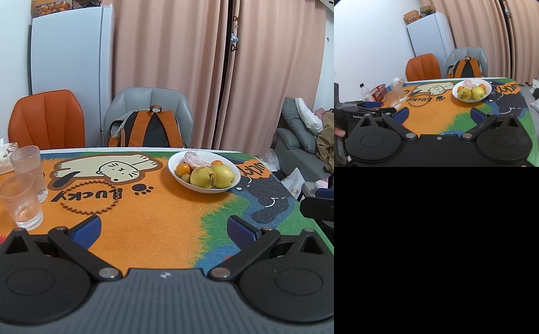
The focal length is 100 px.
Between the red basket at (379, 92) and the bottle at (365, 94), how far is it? 9.9 inches.
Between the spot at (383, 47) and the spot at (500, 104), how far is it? 48.3 inches.
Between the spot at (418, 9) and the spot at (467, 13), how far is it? 38.0 inches.
